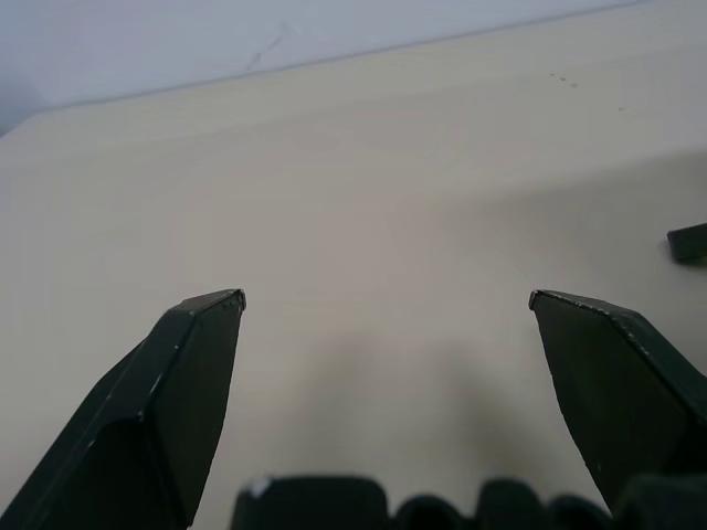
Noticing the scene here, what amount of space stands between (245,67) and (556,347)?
472mm

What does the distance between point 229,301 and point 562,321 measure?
69 mm

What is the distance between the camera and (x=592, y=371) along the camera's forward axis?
7.7 centimetres

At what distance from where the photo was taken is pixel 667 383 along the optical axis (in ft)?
0.203

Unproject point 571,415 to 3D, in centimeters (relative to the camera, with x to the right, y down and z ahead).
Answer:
(4.3, 2.9, 8.4)

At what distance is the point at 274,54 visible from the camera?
46.2cm

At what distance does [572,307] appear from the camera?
8.5 cm

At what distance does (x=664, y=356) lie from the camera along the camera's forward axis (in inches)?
2.59

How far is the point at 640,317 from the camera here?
73 mm

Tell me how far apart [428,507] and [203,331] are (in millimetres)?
46

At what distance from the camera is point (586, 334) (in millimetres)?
80

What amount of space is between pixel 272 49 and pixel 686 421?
1.622ft

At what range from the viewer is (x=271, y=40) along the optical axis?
45.5 centimetres

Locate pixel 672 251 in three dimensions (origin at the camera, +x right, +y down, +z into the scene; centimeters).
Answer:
(12.5, -0.7, 16.7)

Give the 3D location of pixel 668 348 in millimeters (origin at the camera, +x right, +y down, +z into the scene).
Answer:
(50, 13, 67)

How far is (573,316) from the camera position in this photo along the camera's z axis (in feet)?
0.278

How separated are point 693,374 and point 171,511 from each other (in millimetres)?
81

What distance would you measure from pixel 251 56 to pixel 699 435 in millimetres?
502
